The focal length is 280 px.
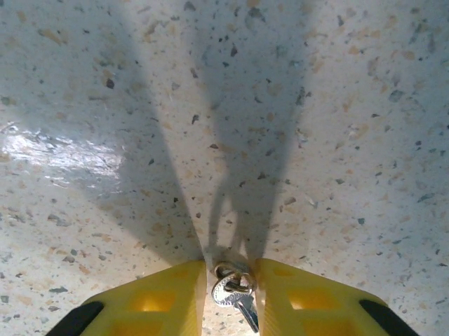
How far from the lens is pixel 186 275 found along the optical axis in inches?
3.05

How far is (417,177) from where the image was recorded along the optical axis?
8.3 centimetres

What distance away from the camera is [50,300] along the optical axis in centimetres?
9.3

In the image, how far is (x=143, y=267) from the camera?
90 mm

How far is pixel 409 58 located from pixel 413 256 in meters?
0.068

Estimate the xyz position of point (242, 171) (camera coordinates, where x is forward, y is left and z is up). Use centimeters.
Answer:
(7.8, -0.5, 0.0)

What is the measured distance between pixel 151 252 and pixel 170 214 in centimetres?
1.6

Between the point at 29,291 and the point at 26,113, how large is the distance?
61mm

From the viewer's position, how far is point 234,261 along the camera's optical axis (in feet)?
0.300

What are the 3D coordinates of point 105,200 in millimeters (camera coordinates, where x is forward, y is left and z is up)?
(79, 34, -9)

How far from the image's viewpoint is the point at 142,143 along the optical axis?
0.238ft

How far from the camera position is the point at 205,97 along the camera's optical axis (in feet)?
0.226

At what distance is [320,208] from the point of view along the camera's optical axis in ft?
0.279

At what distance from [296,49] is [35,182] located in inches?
3.03

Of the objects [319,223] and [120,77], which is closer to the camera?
[120,77]
